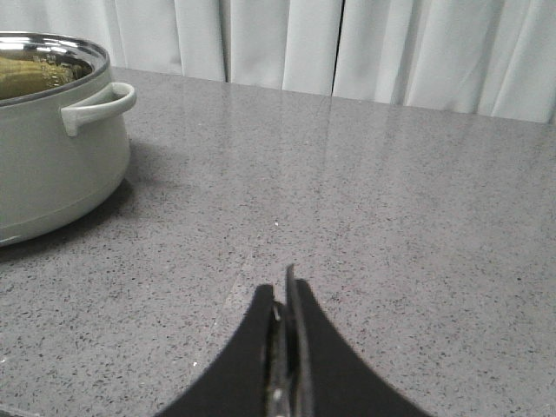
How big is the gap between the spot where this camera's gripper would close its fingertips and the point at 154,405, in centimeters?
19.6

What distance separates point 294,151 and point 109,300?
0.319 meters

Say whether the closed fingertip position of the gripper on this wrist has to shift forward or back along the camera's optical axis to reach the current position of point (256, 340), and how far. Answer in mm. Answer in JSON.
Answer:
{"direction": "back", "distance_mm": 33}

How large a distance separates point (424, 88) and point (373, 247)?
418mm

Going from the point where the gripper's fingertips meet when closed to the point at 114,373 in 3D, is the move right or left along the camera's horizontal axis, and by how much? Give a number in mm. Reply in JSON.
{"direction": "left", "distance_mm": 109}

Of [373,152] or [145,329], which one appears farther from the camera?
[373,152]

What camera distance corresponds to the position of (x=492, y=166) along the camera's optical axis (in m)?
0.569

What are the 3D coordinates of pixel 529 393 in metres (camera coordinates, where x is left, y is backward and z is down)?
(-0.170, -0.288, 0.130)

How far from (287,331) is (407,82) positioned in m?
0.723

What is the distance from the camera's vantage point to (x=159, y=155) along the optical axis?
0.544m

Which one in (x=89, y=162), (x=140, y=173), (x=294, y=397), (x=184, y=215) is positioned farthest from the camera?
(x=140, y=173)

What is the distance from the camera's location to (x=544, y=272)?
39.3cm

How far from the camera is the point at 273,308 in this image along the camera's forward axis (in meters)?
0.097

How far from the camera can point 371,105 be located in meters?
0.740

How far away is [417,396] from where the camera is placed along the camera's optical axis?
0.925ft

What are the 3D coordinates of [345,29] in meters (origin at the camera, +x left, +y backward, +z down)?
(-0.115, -0.705, -0.278)

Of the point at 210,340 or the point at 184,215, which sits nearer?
the point at 210,340

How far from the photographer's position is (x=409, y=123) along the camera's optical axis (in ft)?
2.230

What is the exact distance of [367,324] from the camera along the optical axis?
1.083 ft

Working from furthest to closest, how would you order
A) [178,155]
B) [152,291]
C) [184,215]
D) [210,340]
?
[178,155] → [184,215] → [152,291] → [210,340]

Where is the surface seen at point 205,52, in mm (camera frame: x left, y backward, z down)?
(127, -784, -266)

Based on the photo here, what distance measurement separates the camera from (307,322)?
90 mm

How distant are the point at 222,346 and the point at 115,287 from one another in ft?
0.351

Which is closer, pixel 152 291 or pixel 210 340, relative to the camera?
pixel 210 340

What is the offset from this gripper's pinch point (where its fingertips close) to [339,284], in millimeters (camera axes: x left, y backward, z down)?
(-52, -249, 41)

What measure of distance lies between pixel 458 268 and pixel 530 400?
128mm

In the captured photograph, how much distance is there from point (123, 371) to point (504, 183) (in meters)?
0.471
